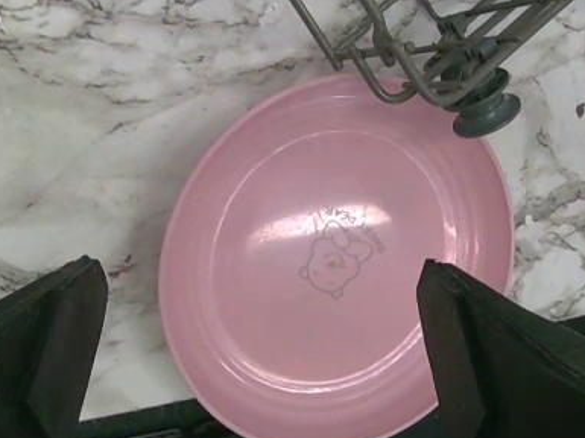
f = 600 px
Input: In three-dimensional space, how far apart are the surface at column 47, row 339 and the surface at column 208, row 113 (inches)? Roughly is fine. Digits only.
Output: 8
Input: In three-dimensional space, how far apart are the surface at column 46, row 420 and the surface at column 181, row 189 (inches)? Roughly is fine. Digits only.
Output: 7
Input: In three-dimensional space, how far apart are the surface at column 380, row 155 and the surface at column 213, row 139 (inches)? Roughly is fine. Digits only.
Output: 4
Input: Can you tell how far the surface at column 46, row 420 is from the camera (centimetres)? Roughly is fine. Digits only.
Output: 11
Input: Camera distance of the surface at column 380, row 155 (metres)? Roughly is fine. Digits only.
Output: 0.32
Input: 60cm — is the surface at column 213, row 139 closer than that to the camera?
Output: yes
